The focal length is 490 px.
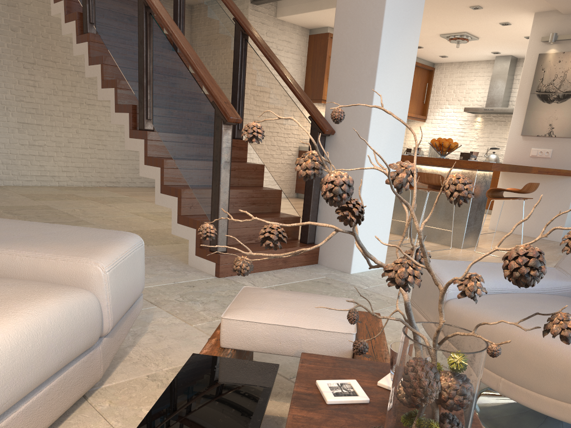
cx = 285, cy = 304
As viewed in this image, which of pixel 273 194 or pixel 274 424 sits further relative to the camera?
pixel 273 194

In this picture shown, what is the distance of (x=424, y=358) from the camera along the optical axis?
0.64 m

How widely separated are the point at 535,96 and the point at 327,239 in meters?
7.05

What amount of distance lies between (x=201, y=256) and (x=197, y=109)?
1.00 metres

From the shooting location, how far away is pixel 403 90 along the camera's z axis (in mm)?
3589

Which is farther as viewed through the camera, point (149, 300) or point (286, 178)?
point (286, 178)

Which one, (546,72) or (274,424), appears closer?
(274,424)

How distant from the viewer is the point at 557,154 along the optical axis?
6.34m

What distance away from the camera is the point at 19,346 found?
1202 millimetres

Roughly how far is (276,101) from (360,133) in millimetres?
889

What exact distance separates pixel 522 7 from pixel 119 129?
6108 millimetres

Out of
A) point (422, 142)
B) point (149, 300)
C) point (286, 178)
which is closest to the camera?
point (149, 300)

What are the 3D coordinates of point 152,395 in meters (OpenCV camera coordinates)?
(-0.48, 0.33, 1.76)

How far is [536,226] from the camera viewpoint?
6.66 metres

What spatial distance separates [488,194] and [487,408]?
3.76 meters

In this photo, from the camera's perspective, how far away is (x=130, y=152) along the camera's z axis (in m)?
8.28

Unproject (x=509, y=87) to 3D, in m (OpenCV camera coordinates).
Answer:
(4.18, -4.05, 9.06)

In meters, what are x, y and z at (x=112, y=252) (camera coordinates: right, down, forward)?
(-0.61, -0.19, 1.72)

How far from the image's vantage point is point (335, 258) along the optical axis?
3862mm

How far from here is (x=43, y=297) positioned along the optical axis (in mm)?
1380

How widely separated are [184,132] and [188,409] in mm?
2824

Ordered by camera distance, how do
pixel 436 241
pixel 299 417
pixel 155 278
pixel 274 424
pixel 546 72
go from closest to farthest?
pixel 299 417 → pixel 274 424 → pixel 155 278 → pixel 436 241 → pixel 546 72

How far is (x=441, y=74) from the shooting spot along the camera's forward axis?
398 inches
